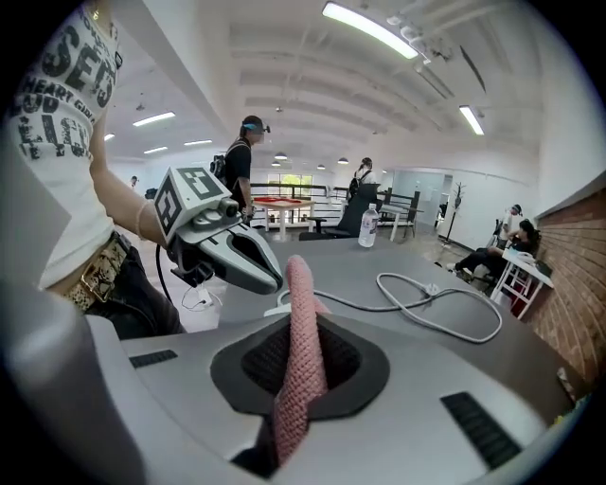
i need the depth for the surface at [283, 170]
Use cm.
511.1 centimeters
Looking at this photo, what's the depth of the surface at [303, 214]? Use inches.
143.8 inches
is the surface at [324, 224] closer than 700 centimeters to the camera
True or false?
True
